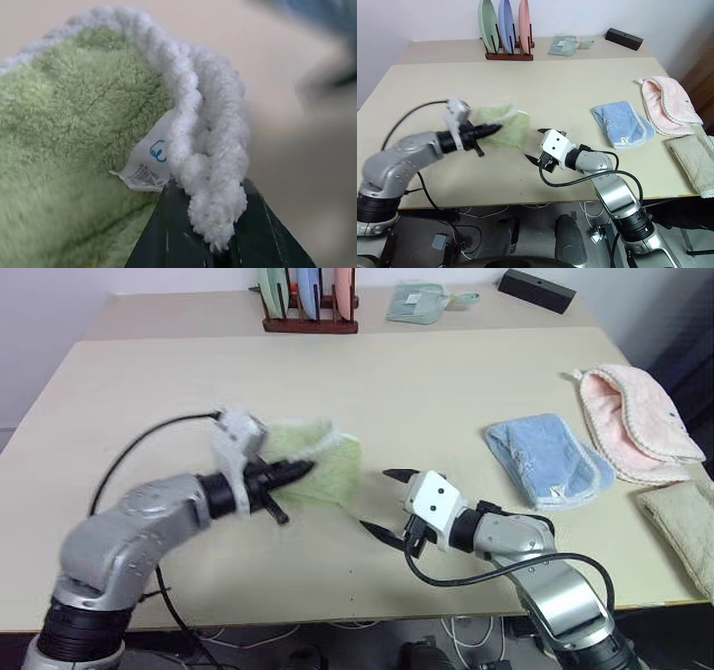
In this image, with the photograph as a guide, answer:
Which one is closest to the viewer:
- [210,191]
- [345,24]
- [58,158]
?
[210,191]

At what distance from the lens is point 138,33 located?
114 millimetres

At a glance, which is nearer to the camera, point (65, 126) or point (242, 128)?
point (242, 128)

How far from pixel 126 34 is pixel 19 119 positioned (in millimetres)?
42

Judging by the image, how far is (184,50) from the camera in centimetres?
11.3

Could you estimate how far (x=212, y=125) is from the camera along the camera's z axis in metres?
0.09

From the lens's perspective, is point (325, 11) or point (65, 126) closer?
point (65, 126)

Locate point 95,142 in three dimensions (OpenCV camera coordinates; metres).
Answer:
(-0.026, 0.003, 0.121)

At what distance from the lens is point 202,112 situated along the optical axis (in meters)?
0.09

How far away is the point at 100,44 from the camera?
0.407 feet

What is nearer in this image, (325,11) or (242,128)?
(242,128)

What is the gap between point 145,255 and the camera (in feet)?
0.21

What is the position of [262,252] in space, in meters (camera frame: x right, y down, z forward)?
(0.014, 0.020, 0.065)

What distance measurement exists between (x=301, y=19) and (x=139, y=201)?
0.992 ft

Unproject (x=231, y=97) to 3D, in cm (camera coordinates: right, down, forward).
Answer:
(1.2, -0.8, 9.1)

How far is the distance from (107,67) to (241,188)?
0.07 meters

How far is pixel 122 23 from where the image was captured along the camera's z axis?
12.0 cm

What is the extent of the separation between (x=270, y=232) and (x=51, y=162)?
7.5cm

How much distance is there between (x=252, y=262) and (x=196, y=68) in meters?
0.06

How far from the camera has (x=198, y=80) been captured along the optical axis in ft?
0.33

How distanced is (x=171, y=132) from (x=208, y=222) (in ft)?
0.09

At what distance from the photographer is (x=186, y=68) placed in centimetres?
10.5

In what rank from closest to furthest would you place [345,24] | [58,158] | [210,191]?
[210,191], [58,158], [345,24]
